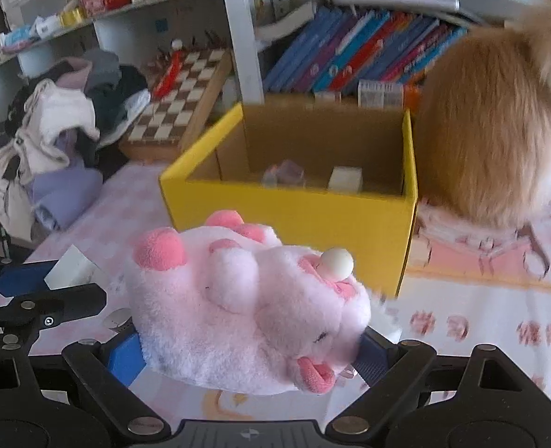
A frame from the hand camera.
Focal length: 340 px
For this image, determine the depth of the spot at pixel (511, 432). (in centimeters)
roughly 4.6 cm
What's the range from the camera to the plush toy at pixel (241, 304) in centimeters?
roughly 11.1 cm
Which of the two, the spot at pixel (25, 144) or the spot at pixel (459, 292), is further from the camera?
the spot at pixel (25, 144)
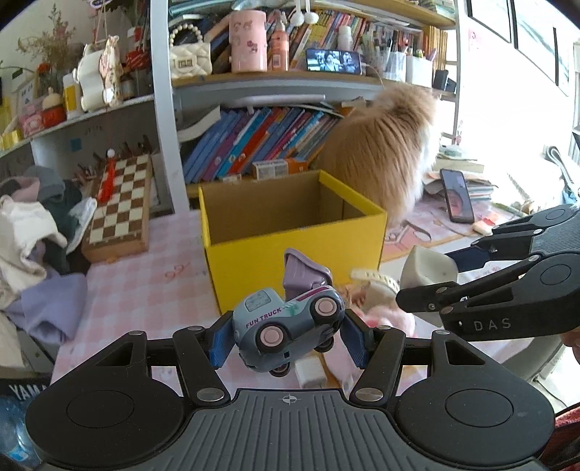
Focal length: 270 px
For this image, determine the depth of the toy truck at pixel (288, 322). (in centimeters)
roughly 11.5 cm
What's the range from the camera to the pink checked tabletop at pixel (145, 283) in centimeters?
roughly 41.5 cm
Which of the two, the yellow box at pixel (253, 266) or the spot at pixel (146, 39), is further from the camera?
the spot at pixel (146, 39)
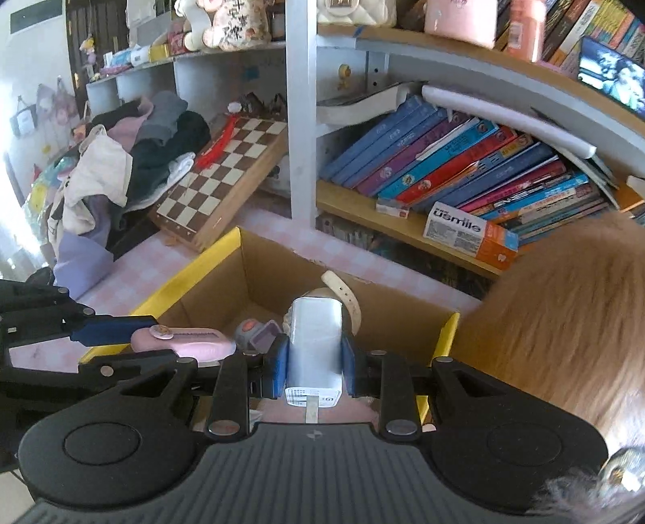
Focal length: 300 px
For this image, determine the depth of the white plug at pixel (317, 343). (in centimeters)
roughly 12.9 cm
What's the range from the camera to the spot at pixel (326, 162) in centimeters?
roughly 53.7 cm
Which of the two, the ginger cat at pixel (565, 314) or the spot at pixel (532, 62), is further from the camera?
the spot at pixel (532, 62)
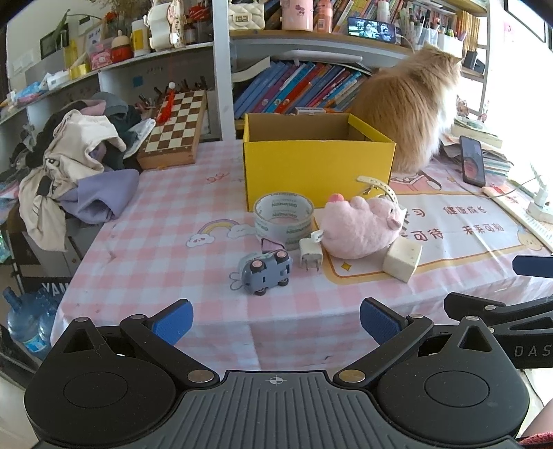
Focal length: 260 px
For this image, determine the depth of the pink plush pig at pixel (359, 225). (in centimeters)
roughly 28.6 cm
What's the range from the camera to the orange cat at pixel (411, 114) in centimeters?
roughly 49.3 cm
Which of the two, the cream watch strap at pixel (376, 184) or the open yellow box at pixel (318, 162), is further from the camera?
the open yellow box
